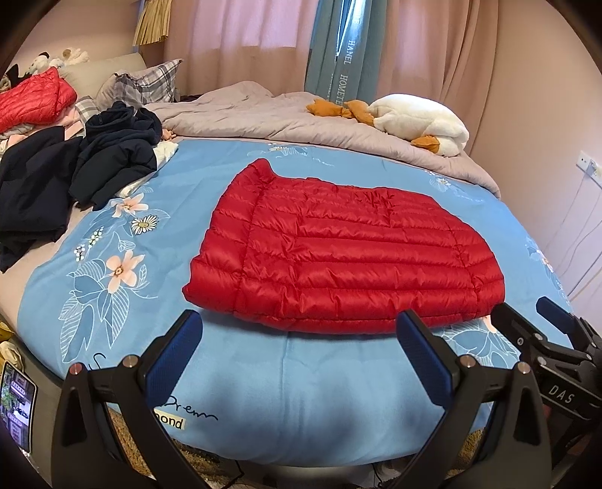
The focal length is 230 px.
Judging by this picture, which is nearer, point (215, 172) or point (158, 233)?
point (158, 233)

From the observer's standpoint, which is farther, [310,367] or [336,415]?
[310,367]

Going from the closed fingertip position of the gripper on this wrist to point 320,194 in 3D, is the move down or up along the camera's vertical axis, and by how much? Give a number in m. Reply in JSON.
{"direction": "up", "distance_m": 0.112}

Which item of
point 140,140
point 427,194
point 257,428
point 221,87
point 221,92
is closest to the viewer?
point 257,428

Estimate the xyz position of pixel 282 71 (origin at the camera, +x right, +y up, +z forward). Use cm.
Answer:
(-12.0, 110.4, 115.3)

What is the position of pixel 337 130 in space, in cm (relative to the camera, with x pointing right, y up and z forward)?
(12.7, 41.4, 75.0)

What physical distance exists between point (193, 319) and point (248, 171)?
282 millimetres

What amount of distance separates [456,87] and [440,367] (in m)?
1.777

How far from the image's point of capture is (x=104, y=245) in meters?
0.301

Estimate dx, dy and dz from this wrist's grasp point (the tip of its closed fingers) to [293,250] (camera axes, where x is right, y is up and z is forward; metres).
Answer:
(-0.008, 0.030, 0.117)

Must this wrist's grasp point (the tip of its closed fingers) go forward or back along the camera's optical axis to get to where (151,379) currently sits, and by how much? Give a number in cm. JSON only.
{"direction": "back", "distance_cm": 7.3}

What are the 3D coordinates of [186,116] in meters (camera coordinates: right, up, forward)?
(-0.450, 0.503, 0.713)

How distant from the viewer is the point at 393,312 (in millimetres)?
224

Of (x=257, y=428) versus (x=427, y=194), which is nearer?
(x=257, y=428)

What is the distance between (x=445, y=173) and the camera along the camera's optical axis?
0.764 metres

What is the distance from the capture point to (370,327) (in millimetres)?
230

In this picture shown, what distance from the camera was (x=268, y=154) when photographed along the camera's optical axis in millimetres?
644

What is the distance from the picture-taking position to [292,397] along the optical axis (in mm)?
197

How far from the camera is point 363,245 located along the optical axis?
0.257m

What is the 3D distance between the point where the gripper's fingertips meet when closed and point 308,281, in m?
0.095

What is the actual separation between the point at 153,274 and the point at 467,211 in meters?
0.779

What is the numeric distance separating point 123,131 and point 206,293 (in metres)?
0.625

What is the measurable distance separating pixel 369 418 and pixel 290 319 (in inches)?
5.40

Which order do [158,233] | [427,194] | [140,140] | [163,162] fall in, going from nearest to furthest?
[158,233] < [140,140] < [163,162] < [427,194]

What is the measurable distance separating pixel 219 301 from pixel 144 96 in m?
1.141

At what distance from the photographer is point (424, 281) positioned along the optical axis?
0.237 metres

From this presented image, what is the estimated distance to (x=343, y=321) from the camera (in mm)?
223
